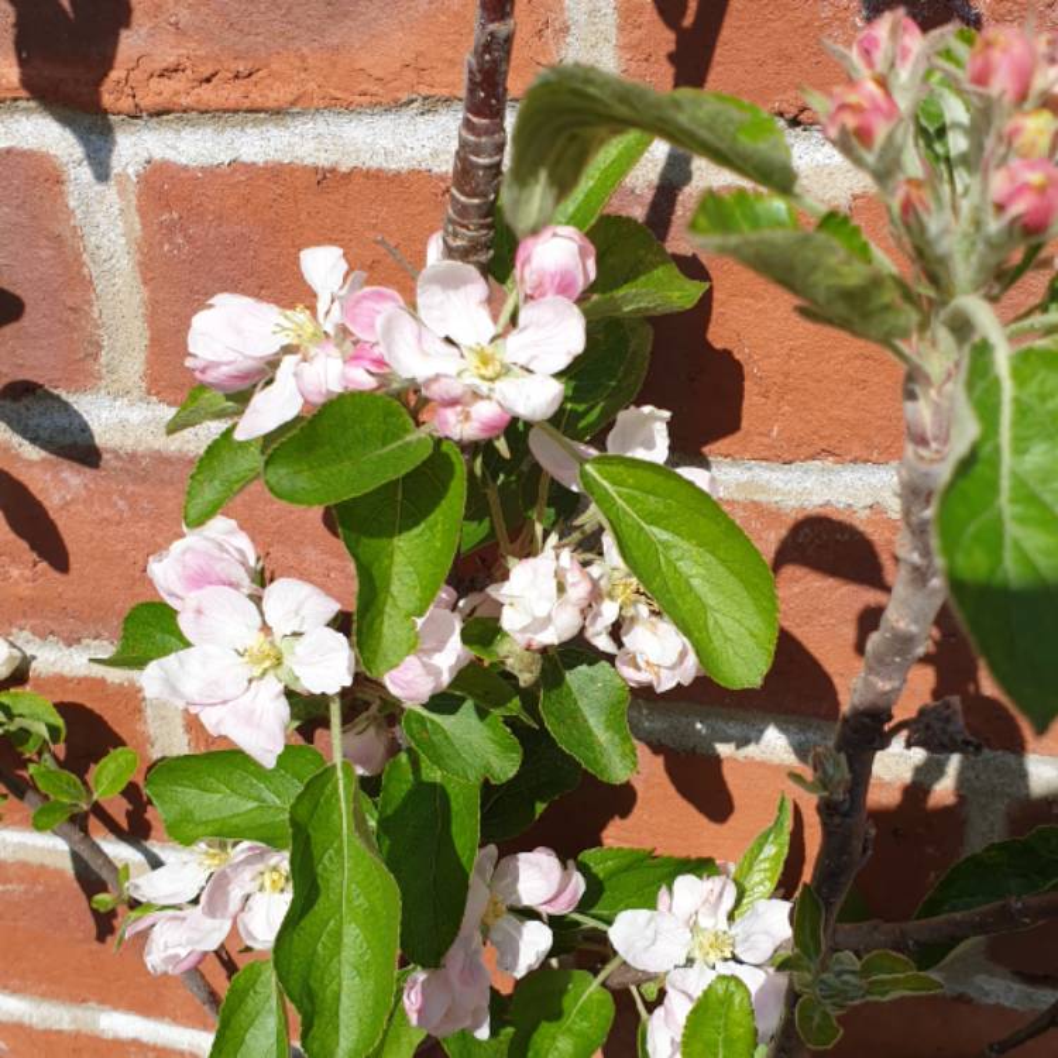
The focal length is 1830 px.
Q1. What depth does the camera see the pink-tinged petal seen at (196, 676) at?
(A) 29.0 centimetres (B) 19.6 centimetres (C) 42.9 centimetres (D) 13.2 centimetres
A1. C

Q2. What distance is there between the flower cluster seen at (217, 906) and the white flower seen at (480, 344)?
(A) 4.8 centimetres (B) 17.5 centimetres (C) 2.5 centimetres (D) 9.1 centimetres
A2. B

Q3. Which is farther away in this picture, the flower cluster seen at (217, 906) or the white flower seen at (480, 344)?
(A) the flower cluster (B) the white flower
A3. A

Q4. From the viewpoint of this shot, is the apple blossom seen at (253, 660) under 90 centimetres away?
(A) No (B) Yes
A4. B

